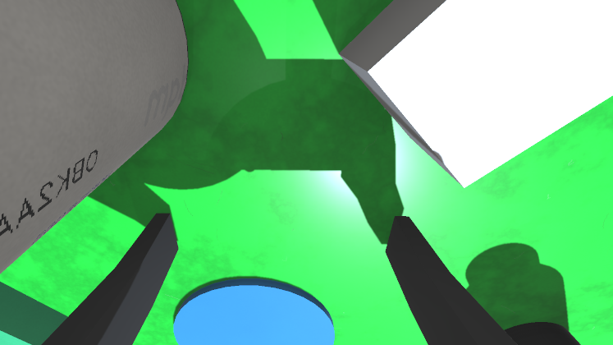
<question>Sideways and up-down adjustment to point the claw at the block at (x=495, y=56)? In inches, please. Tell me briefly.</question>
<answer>The move is 1.7 inches right and 3.0 inches up.</answer>
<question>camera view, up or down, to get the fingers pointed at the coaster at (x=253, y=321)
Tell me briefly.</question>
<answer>The answer is down.</answer>
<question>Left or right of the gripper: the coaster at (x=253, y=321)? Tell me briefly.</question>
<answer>From what I can see, left.</answer>
